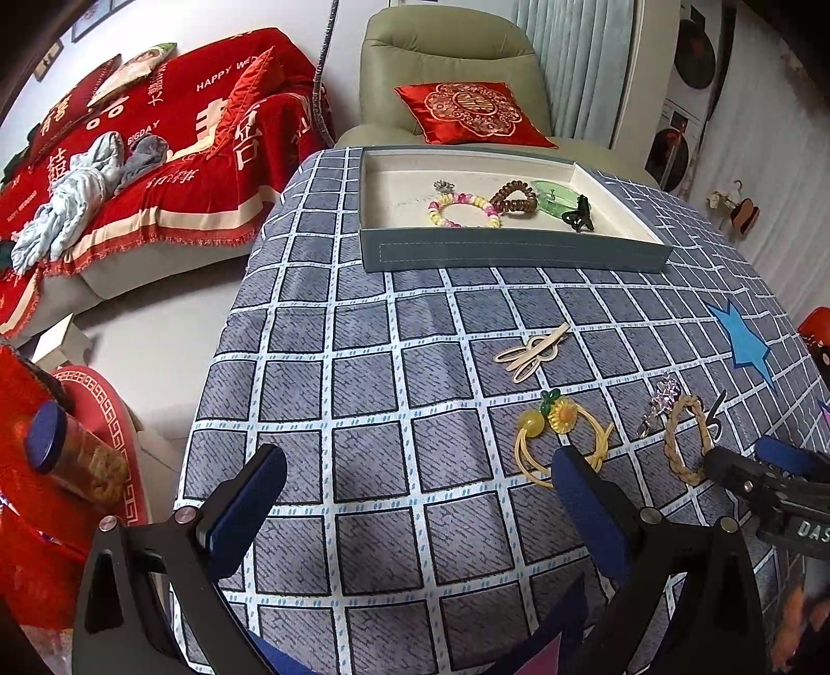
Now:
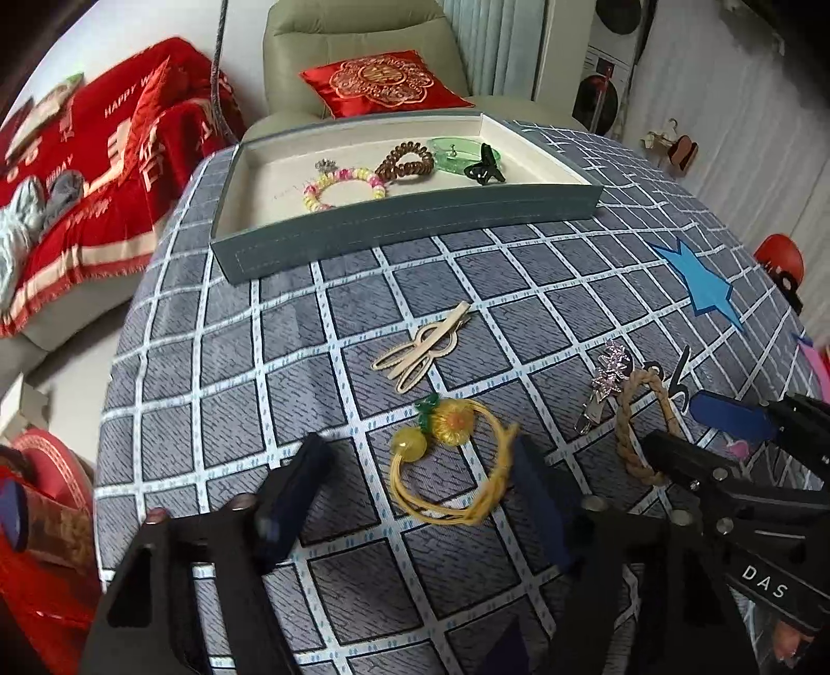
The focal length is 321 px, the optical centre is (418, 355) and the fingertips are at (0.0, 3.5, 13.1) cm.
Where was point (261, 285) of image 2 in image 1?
[394, 277]
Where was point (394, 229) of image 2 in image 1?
[508, 255]
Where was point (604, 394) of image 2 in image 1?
[659, 411]
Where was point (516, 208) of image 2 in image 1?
[603, 256]
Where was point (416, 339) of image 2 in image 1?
[527, 345]
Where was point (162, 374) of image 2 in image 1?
[292, 331]
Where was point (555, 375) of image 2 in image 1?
[625, 391]
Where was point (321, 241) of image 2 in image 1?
[450, 252]
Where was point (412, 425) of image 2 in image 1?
[528, 408]
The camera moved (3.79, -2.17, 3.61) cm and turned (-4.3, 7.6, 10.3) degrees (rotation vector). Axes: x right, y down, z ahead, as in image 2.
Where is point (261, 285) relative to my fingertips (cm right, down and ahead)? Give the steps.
In image 1: (394, 277)
Lens distortion: too large to triangulate
Depth ≈ 17.1 cm
Right of the camera ≈ -9.3 cm
Down from the camera ≈ -4.1 cm
From the fingertips = (right, down, depth) - fingertips = (-9.3, -4.1, 17.1) - (0.0, 3.5, 13.1) = (-9.3, -7.6, 4.0) cm
Between the fingers? no
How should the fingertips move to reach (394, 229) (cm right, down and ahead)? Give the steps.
In image 1: (508, 255)
Lens distortion: too large to triangulate
Depth ≈ 18.3 cm
Right of the camera ≈ -1.5 cm
Down from the camera ≈ -7.6 cm
From the fingertips = (right, down, depth) - fingertips = (-1.5, -7.6, 18.3) - (0.0, 3.5, 13.1) = (-1.5, -11.1, 5.2) cm
Between the fingers? no
